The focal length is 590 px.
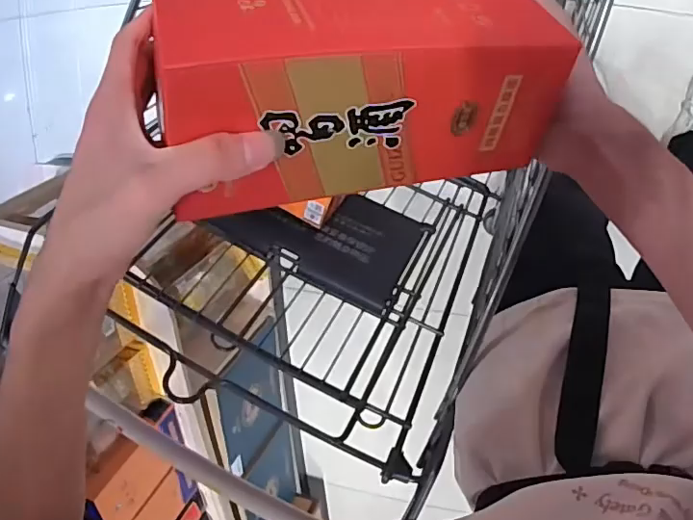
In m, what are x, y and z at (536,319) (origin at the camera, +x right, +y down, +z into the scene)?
(0.172, 0.056, 0.519)

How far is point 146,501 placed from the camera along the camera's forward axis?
3.790 ft

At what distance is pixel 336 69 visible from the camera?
259 mm

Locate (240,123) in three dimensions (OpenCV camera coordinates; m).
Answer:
(-0.049, -0.061, 0.263)

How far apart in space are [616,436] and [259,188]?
30.5 cm

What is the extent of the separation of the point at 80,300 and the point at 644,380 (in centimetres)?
38.4

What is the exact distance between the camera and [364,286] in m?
0.676

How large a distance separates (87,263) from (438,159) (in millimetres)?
199

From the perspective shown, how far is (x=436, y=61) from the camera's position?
0.904ft

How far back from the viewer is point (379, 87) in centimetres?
27.7

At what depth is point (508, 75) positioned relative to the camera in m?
0.300

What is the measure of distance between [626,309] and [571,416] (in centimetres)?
13.1

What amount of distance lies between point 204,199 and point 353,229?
1.418ft

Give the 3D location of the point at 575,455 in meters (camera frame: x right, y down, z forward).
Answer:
(0.165, 0.147, 0.398)

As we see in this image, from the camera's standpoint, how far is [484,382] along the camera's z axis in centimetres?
49.8

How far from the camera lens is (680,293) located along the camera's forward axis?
315mm

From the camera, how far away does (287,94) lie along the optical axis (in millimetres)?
260
